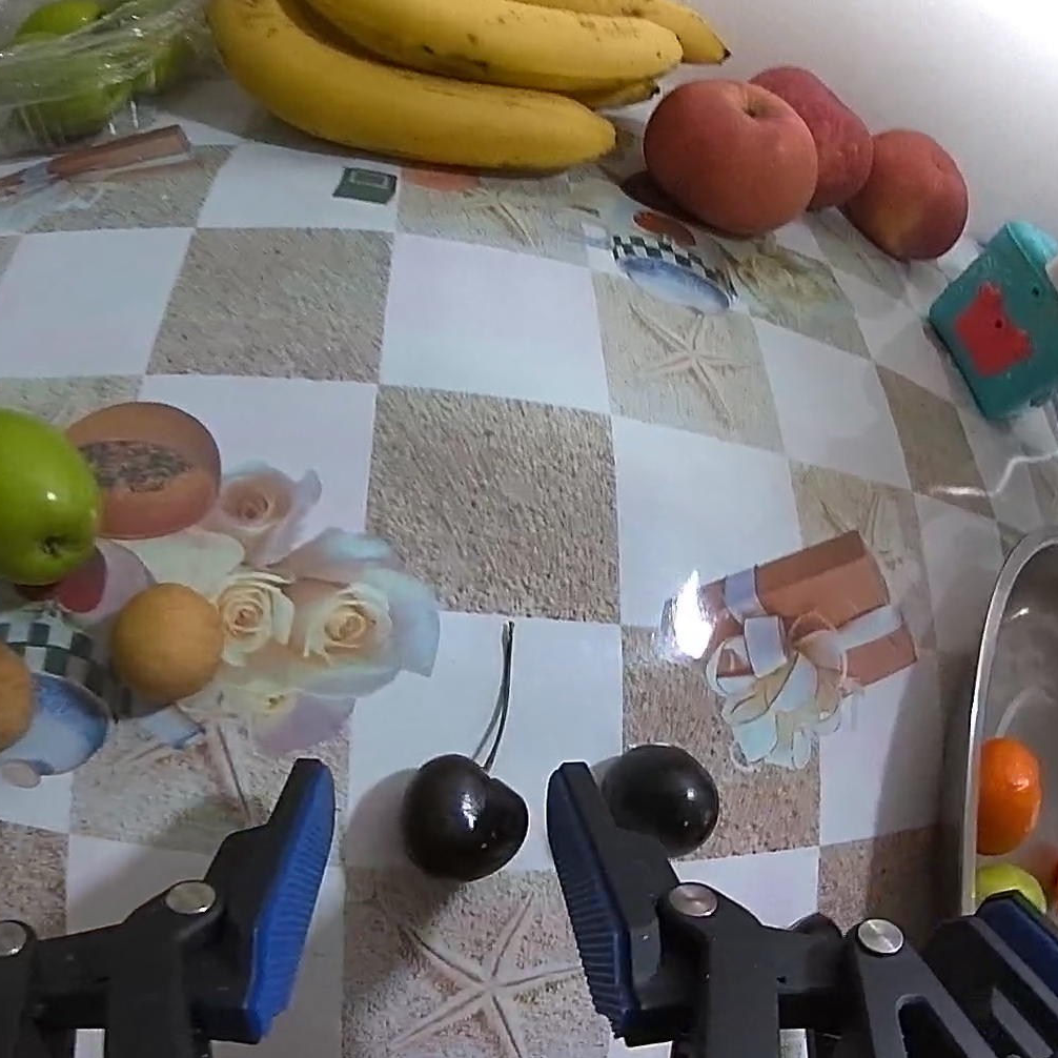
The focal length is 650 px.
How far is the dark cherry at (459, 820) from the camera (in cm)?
13.6
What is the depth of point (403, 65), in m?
0.175
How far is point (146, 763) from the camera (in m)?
0.136
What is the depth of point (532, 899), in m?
0.140
